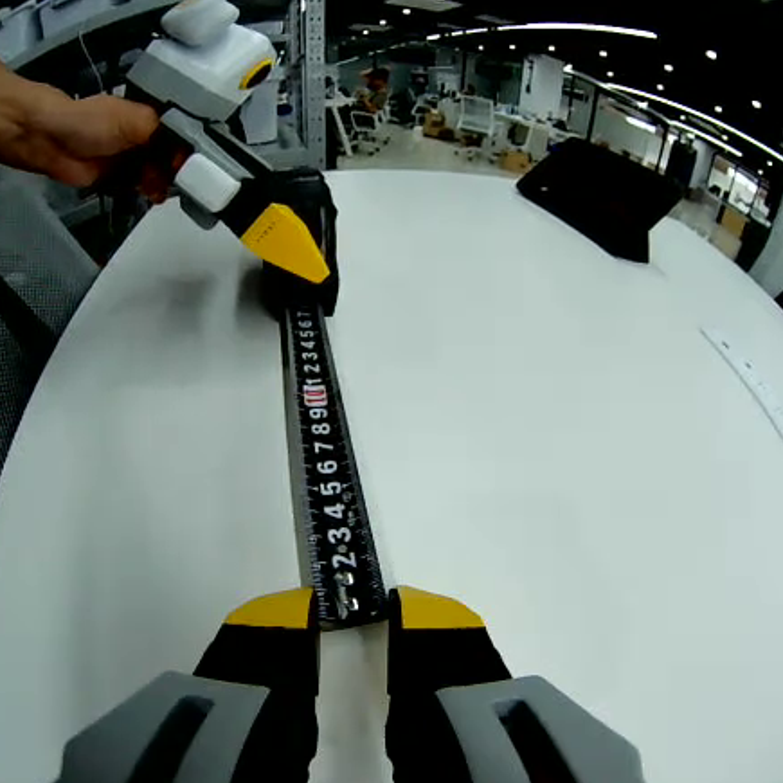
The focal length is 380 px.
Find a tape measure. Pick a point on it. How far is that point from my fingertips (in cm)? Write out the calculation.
Where the fingertips would meet: at (367, 572), depth ~ 12.5 cm
Tape measure: at (324, 477), depth ~ 13.6 cm
Forward = object depth - fingertip depth = 13.6 - 12.5 = 1.1 cm
Right of the fingertips ~ -1.5 cm
Down from the fingertips ~ -3.3 cm
Total distance = sqrt(forward**2 + right**2 + down**2) = sqrt(1.1**2 + (-1.5)**2 + (-3.3)**2) = 3.8 cm
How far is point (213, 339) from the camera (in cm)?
22.3
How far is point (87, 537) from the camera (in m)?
0.133
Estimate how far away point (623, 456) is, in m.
0.171
